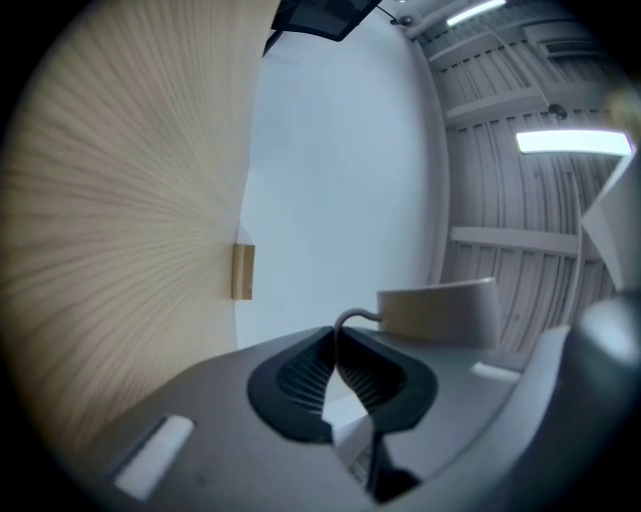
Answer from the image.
Q: distance between the surface at (312, 225) and the surface at (318, 247), in cm? Use a full sentence.
Answer:
The 3D distance between the surface at (312, 225) and the surface at (318, 247) comes to 12.2cm.
If I'm looking through this camera, how far away is the surface at (258, 152), in cm? Use a full sentence.
Answer:
The picture puts the surface at (258, 152) at a depth of 59.6cm.
In this picture, how far from the camera is the surface at (271, 239), in cm? Use a full sentence.
Answer:
Relative to the camera, the surface at (271, 239) sits at a depth of 68.5cm.
How far away from the viewer does the surface at (318, 247) sit, in cm? Use a full sentence.
Answer:
Judging by eye, the surface at (318, 247) is 80.5cm from the camera.
Camera distance of the surface at (312, 225), in cm? Use a full sentence.
Answer:
From the lens, the surface at (312, 225) is about 77.2cm away.
